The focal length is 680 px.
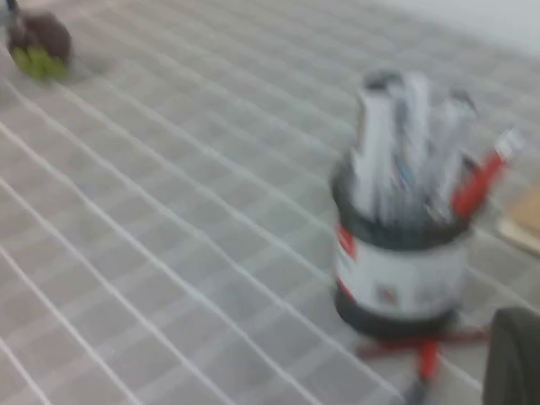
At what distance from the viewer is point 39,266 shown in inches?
18.85

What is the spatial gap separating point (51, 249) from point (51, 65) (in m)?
0.288

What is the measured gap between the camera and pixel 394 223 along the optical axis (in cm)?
37.2

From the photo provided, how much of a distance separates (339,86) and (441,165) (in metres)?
0.298

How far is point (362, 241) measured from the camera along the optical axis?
1.245 feet

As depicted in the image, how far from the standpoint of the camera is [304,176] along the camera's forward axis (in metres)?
0.544

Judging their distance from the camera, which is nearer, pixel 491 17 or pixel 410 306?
pixel 410 306

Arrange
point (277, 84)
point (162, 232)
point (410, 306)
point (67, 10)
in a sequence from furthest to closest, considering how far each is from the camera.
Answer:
point (67, 10) > point (277, 84) > point (162, 232) > point (410, 306)

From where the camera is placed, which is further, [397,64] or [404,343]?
[397,64]

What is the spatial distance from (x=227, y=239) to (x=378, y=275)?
0.483 ft

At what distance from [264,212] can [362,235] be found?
145 millimetres

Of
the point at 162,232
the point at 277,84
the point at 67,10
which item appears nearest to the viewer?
the point at 162,232

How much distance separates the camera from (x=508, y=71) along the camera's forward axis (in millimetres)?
667

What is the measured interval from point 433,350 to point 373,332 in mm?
37

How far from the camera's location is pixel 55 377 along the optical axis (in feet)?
1.302

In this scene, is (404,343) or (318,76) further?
(318,76)

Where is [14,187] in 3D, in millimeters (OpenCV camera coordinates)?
(-208, -12, 562)

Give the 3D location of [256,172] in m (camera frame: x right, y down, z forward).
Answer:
(-0.011, -0.025, 0.555)

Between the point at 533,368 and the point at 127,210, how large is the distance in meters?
0.458

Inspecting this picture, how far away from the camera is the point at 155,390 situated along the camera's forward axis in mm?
384

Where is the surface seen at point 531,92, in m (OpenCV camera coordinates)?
(0.241, -0.101, 0.630)

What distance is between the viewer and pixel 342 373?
15.54 inches

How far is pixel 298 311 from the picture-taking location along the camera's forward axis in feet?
1.403
